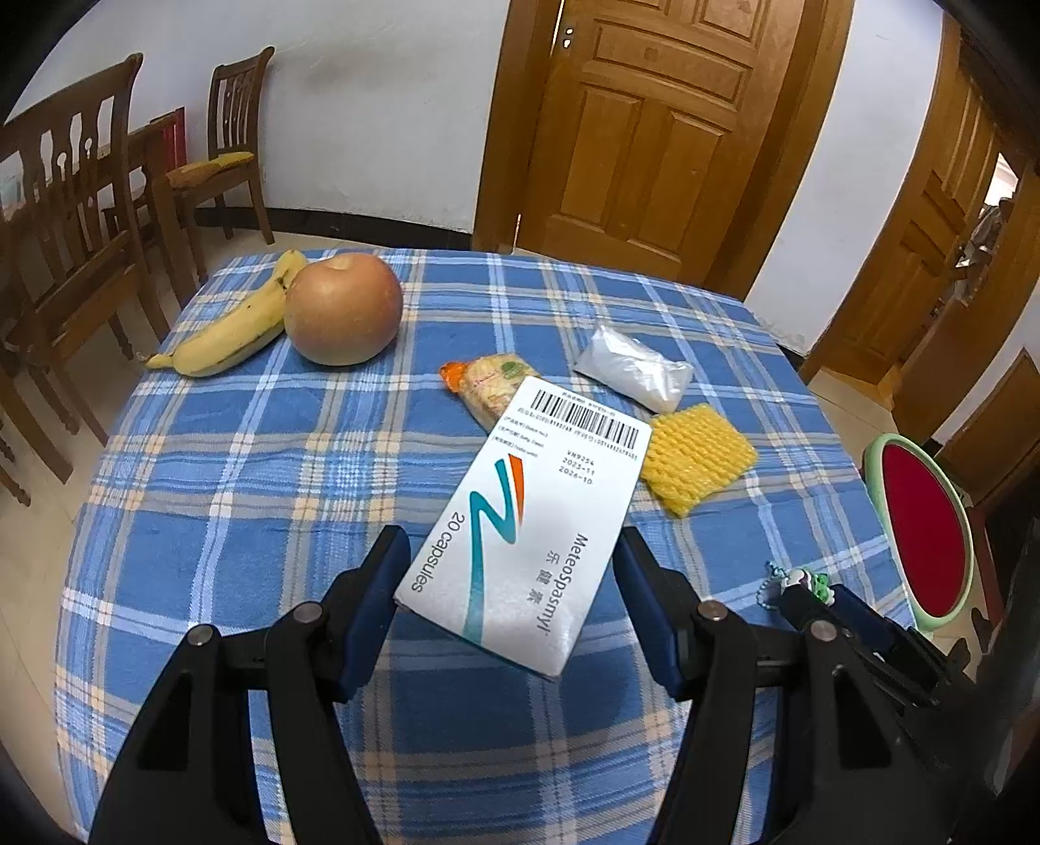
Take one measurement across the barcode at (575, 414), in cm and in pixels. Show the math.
True size ≈ 3.6 cm
Opposite edges: (535, 397), (636, 440)
Size in pixels = √((636 − 535)² + (440 − 397)²) = 110 px
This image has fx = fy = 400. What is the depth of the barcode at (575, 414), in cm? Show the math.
Depth = focal length × true size ÷ size in pixels = 400 × 3.6 ÷ 110 = 13.1 cm
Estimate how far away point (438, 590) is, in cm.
9.7
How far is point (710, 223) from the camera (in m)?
1.184
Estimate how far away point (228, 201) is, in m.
1.291
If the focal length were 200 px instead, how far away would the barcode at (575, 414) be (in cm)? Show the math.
Depth = focal length × true size ÷ size in pixels = 200 × 3.6 ÷ 110 = 6.5 cm
